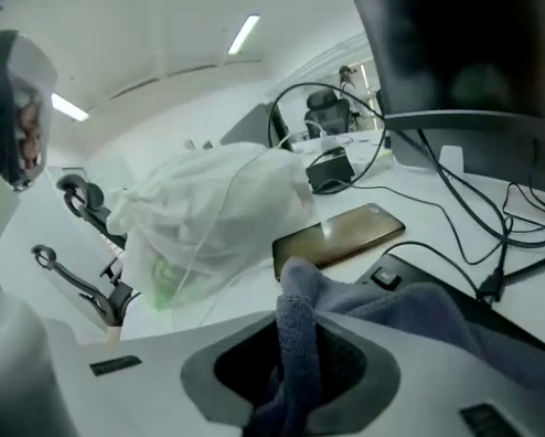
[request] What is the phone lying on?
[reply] The phone is lying on the white desk.
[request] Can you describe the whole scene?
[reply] This is a tilted view of a bright office with white desks, a monitor, loose black cables and office chairs. A plastic bag and a phone are on the desk, and a piece of cloth is held by the gripper in the foreground. Ceiling lights are on overhead.
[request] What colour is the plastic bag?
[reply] The plastic bag is white and slightly see-through.
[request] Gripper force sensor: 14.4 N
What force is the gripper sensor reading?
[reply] 14.4 N
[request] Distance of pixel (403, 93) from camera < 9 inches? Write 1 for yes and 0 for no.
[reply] 1
